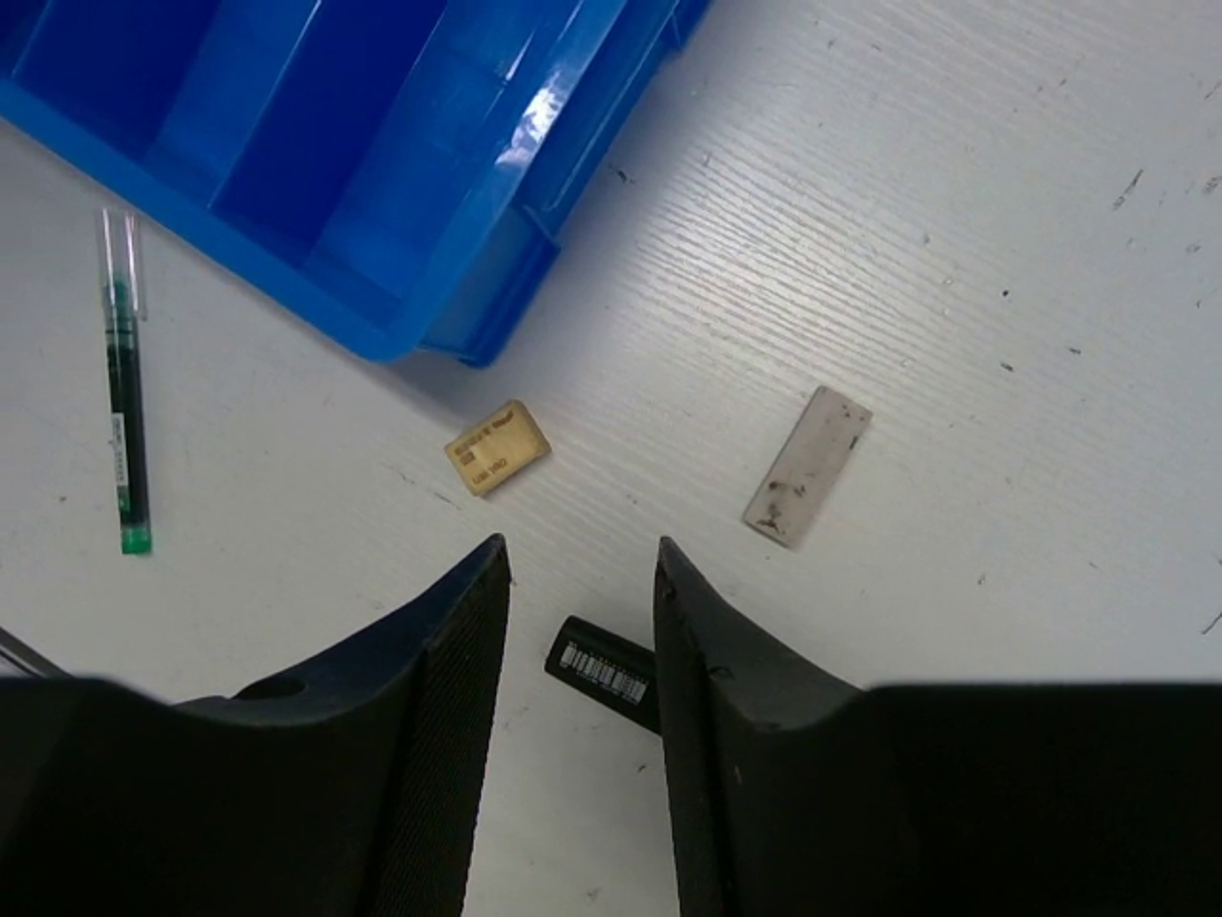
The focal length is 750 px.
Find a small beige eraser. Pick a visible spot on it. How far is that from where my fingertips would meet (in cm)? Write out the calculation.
Where the fingertips would meet: pixel (579, 553), depth ≈ 14.9 cm
Small beige eraser: pixel (489, 453), depth ≈ 27.4 cm
Forward = object depth - fingertip depth = 27.4 - 14.9 = 12.5 cm
Right of the fingertips ≈ -3.8 cm
Down from the fingertips ≈ -2.2 cm
Total distance = sqrt(forward^2 + right^2 + down^2) = sqrt(12.5^2 + (-3.8)^2 + (-2.2)^2) = 13.2 cm
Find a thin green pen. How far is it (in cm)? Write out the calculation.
Position in the image: (117, 228)
Opposite edges: (117, 210), (140, 553)
Apparent size = sqrt((140 - 117)^2 + (553 - 210)^2) = 344 px
Actual size ≈ 14.2 cm
Depth = focal length * actual size / apparent size = 750 * 14.2 / 344 = 31.0 cm
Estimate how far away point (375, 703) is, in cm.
7.0
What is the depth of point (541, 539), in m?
0.285
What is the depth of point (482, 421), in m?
0.275
